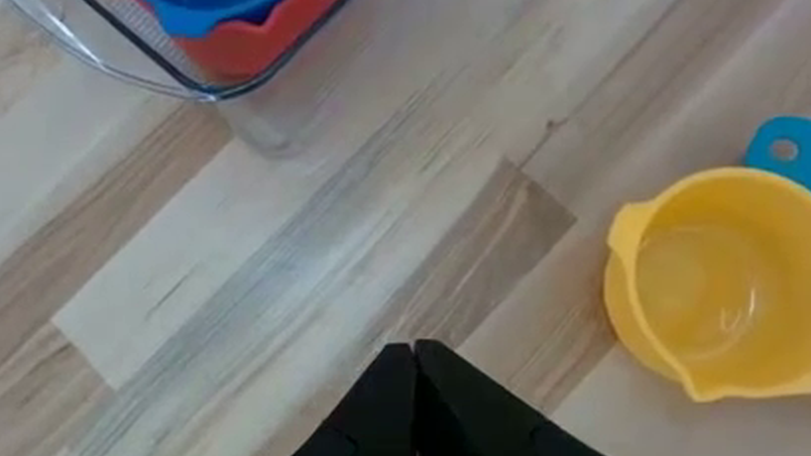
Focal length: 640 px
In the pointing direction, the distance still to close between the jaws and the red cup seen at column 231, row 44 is 14.1 centimetres.
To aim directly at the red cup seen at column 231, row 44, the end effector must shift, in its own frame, up.
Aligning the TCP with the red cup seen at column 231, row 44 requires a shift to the left.
